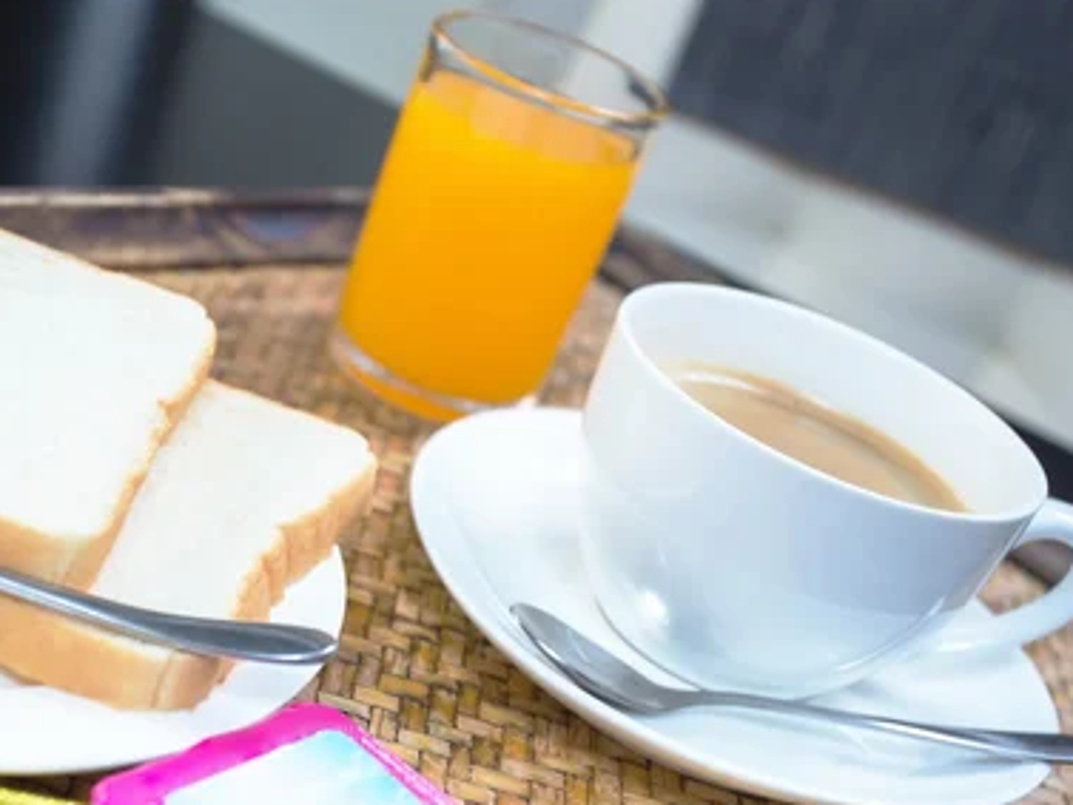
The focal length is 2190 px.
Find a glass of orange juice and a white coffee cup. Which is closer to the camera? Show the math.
Glass of orange juice: at (490, 214), depth: about 51.2 cm
White coffee cup: at (792, 524), depth: about 40.6 cm
Depths: 40.6 < 51.2
Answer: white coffee cup
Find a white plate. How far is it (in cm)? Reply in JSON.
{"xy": [539, 564], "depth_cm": 45.6}
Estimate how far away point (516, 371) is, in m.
0.535
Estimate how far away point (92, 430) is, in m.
0.407
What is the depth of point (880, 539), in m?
0.403
